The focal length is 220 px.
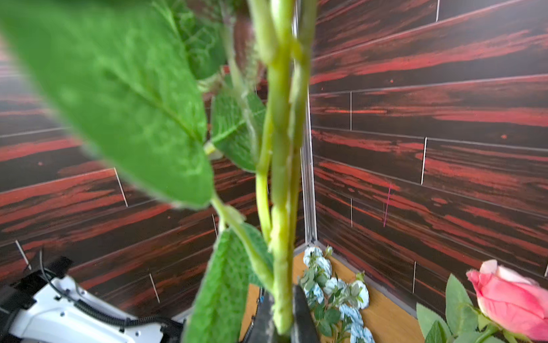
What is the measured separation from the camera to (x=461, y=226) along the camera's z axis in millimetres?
507

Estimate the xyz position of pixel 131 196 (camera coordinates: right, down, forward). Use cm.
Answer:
(-41.6, 6.8, 65.5)

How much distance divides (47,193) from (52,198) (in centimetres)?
1.5

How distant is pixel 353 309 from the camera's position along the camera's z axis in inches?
24.96

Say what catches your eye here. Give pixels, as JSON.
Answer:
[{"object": "thick green artificial stem", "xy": [278, 181]}]

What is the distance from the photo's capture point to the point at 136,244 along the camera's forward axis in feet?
2.259

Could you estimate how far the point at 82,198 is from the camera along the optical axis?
59.6cm

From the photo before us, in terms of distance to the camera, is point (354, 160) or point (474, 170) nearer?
point (474, 170)

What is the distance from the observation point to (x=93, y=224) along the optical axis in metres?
0.621

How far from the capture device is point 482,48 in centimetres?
40.4

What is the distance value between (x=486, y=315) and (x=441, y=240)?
389mm

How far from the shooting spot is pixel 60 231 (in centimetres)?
58.6

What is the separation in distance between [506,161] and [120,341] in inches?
28.02

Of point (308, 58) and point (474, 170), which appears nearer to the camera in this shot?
point (308, 58)

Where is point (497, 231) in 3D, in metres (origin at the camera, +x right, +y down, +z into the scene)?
(0.461, 0.115, 0.452)

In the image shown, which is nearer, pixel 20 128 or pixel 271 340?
pixel 271 340

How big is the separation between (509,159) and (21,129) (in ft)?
3.364

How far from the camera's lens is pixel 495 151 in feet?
1.393
